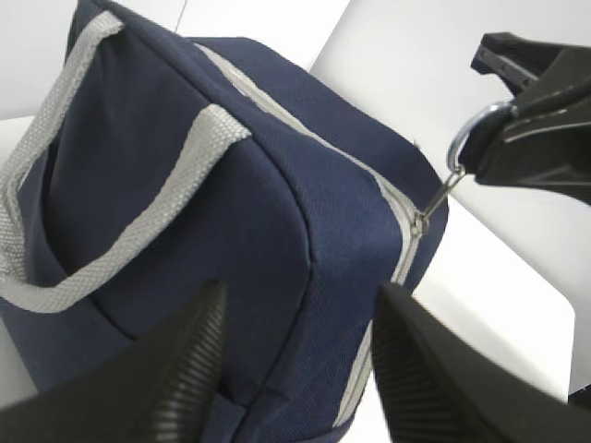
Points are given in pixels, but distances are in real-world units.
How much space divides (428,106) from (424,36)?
10.8cm

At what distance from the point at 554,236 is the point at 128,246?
0.742m

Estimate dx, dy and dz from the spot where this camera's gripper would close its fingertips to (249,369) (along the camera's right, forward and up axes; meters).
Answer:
(-0.018, 0.032, -0.023)

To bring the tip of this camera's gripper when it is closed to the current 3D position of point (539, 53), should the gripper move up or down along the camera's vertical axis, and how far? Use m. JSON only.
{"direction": "up", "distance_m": 0.104}

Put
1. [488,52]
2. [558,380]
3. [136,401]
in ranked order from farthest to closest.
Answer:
[558,380], [488,52], [136,401]

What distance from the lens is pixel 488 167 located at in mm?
154

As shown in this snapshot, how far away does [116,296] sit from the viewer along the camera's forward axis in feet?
0.594

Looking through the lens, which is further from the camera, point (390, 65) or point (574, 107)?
point (390, 65)

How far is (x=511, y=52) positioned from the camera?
0.229 metres

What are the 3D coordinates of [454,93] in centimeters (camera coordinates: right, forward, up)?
(25.0, 71.9, 17.7)

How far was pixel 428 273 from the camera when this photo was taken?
22.79 inches

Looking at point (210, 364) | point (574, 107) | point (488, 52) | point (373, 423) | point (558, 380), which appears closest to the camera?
point (210, 364)

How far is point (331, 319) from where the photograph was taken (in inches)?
5.85

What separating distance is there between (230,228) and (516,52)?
0.573ft

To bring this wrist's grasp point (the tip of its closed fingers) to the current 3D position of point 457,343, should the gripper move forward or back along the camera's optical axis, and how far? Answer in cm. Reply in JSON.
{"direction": "back", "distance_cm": 3.3}

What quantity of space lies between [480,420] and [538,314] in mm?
681

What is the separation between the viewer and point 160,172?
0.164 m

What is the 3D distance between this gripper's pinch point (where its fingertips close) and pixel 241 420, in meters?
0.062

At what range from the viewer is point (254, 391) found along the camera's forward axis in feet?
0.509

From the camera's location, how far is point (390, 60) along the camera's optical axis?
757 mm

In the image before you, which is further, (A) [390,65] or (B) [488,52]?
(A) [390,65]

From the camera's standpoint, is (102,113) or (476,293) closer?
(102,113)

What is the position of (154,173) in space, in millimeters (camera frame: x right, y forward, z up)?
(-51, 166, 12)

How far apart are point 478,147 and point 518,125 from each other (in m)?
0.014

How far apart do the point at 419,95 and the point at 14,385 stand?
0.669m

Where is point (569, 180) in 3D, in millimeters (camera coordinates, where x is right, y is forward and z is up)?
(98, 165, 9)

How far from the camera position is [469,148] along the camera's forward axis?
155mm
